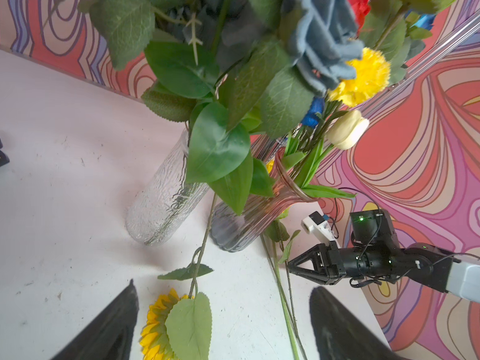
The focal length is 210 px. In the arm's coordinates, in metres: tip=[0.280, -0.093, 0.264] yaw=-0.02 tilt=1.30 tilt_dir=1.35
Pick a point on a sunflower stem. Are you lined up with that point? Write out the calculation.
Sunflower stem: pixel (194, 282)
Where the gripper would land if lowered vertically: (99, 354)
Gap right in the picture ~ 0.070 m
Gap up in the picture ~ 0.064 m
Picture right, in the arm's axes = (cos(yaw), sin(yaw)) = (cos(-0.02), sin(-0.02)) = (1.000, -0.020)
Picture up, in the arm's axes = (-sin(yaw), cos(yaw)) = (0.020, 1.000)
Move = gap right * picture right + gap up * picture up = 0.070 * (1.000, -0.020) + 0.064 * (0.020, 1.000) = (0.071, 0.063) m
Goal = tip + move = (0.280, -0.093) + (0.071, 0.063) = (0.351, -0.030) m
Distance to move = sqrt(0.071**2 + 0.063**2) = 0.095 m
Lined up (within 0.02 m)? 0.095 >= 0.02, so no
